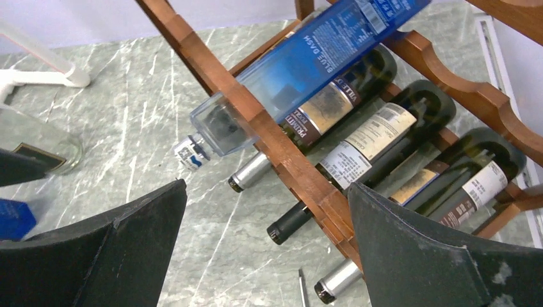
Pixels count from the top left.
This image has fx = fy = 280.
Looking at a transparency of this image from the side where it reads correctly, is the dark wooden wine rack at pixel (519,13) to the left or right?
right

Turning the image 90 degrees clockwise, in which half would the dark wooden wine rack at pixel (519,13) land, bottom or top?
bottom

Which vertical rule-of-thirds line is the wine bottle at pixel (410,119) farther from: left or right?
left

